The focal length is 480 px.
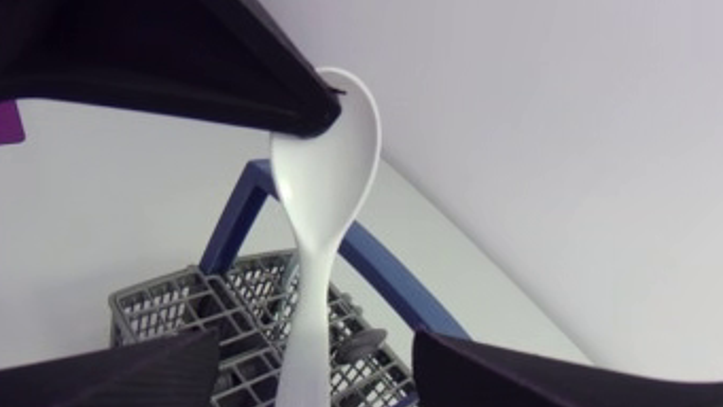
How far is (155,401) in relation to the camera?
0.08 m

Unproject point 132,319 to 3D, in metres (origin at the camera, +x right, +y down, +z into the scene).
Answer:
(-0.127, 0.065, 0.242)

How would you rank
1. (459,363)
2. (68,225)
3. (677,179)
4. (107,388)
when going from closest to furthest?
1. (107,388)
2. (459,363)
3. (68,225)
4. (677,179)

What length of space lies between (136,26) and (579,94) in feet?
2.10

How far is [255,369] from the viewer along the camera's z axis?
249 mm

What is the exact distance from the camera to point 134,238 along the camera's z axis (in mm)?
435

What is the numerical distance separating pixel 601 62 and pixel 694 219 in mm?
244

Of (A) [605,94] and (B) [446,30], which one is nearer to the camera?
(A) [605,94]

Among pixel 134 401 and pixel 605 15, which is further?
pixel 605 15

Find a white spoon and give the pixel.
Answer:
(308,316)

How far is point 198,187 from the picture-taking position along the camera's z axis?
21.49 inches

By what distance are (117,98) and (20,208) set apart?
0.41 meters

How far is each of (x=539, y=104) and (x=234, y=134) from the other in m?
0.45

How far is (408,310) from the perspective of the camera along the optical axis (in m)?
0.19

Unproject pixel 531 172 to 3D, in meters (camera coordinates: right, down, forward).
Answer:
(0.249, -0.045, 0.676)

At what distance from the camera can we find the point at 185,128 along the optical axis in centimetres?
63.8

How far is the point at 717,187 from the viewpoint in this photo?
19.64 inches

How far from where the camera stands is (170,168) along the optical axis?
55.1 cm
